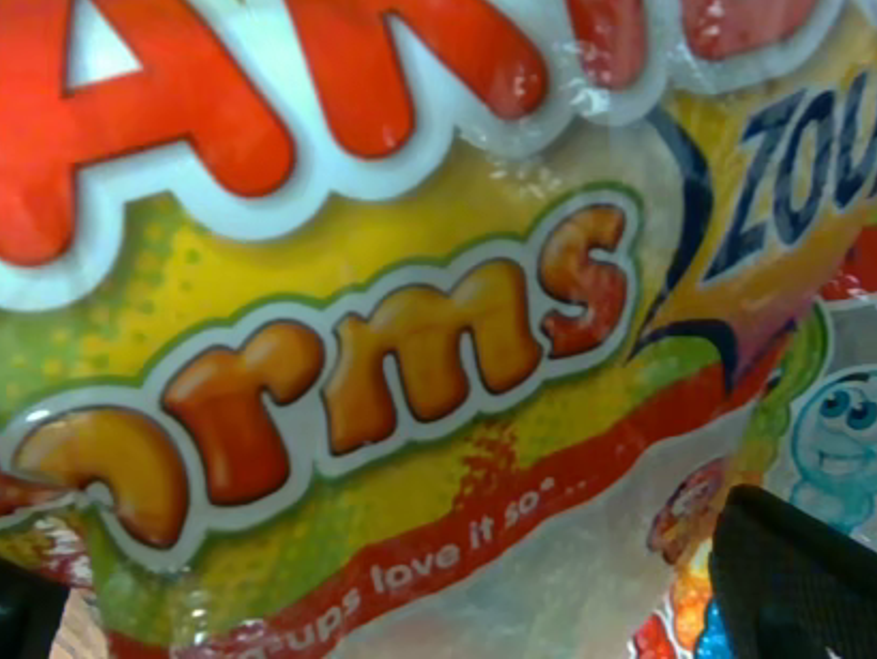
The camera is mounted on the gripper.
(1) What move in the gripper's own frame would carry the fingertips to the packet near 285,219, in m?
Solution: 0.007 m to the left, 0.053 m up, 0.021 m back
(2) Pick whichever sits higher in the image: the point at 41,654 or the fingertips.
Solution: the fingertips
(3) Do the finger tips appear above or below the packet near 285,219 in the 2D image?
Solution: below
